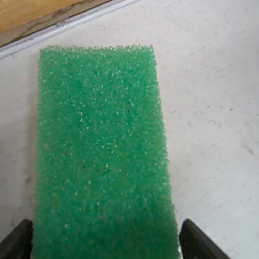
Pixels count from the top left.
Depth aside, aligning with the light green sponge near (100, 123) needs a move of 2 millimetres to the left and 46 millimetres up.
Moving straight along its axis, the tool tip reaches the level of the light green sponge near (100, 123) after 26 millimetres.
